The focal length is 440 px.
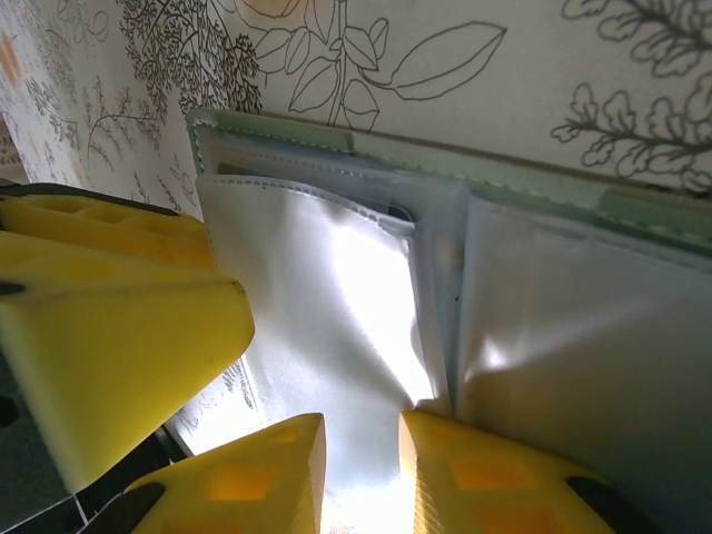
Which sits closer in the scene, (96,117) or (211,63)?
(211,63)

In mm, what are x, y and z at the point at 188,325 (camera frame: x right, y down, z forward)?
(-31, 11, 79)

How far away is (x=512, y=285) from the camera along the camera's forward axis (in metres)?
0.066

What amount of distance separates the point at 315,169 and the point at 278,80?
0.070ft

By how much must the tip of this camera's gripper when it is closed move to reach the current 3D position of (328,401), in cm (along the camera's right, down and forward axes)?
(-0.9, -0.1, 1.9)

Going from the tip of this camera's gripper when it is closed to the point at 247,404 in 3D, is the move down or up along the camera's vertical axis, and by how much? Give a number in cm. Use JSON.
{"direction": "down", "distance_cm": 2.5}

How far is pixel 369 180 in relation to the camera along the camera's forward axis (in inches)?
3.14

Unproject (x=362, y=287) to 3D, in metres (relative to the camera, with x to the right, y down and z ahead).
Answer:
(0.001, 0.004, 0.088)

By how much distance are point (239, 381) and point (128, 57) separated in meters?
0.130

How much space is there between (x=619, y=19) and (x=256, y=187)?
0.231ft

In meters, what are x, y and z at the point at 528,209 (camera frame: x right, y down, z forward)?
(0.024, -0.008, 0.060)

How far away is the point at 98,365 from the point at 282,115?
0.201ft

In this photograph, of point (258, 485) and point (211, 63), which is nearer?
point (258, 485)

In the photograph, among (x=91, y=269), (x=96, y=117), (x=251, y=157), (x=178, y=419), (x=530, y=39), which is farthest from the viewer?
(x=178, y=419)

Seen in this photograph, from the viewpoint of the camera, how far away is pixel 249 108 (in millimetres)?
104

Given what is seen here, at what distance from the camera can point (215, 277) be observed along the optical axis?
8.5 cm

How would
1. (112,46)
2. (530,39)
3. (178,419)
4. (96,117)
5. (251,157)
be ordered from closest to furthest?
(530,39), (251,157), (112,46), (96,117), (178,419)

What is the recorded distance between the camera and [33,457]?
0.221 feet

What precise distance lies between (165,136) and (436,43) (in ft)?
0.382

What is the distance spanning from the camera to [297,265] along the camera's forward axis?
9.8 cm

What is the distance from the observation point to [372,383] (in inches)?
3.85

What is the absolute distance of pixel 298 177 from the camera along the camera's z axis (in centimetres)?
9.4

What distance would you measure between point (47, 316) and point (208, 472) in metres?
0.033

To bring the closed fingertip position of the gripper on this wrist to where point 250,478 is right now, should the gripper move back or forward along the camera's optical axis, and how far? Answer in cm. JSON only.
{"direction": "back", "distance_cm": 2.5}

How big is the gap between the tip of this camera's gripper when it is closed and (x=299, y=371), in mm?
30

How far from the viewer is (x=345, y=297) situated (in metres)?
0.092

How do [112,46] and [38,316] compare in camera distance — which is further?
[112,46]
